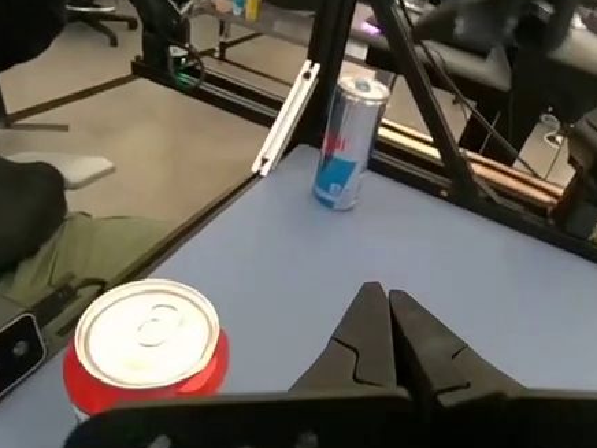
**The point at x=96, y=97 and the red can at pixel x=148, y=355: distance?**
2444 mm

**Camera-to-red can at pixel x=148, y=355 range?**
Estimated at 179 mm.

**Taking the point at x=347, y=196 as the closer one, how much farther is the point at x=96, y=97?**
1850 mm, approximately.

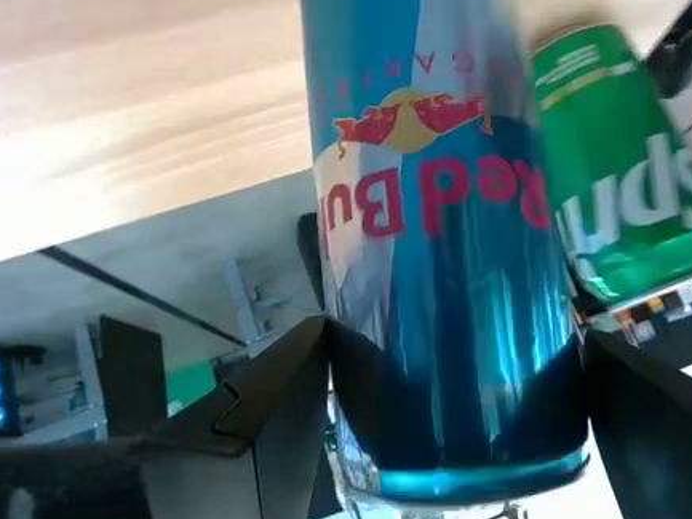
**The point at x=633, y=90 and the green Sprite can at pixel x=625, y=157: distance?**
30 mm

**Camera-to-point at x=109, y=118 range?**
Estimated at 194 mm.

**Taking the point at x=633, y=90 as the closer one, how much farther is the point at x=182, y=225?**
2097 mm, approximately.

